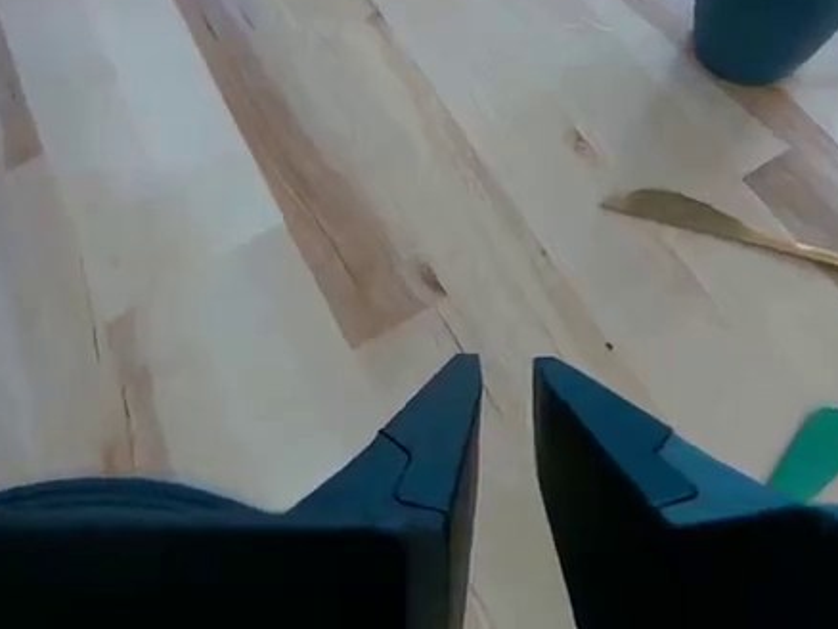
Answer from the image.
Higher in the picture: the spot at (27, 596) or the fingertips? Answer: The fingertips.
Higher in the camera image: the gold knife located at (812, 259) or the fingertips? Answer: The gold knife located at (812, 259).
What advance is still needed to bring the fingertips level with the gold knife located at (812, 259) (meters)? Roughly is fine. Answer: 0.15 meters.
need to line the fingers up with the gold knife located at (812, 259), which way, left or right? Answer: Right.
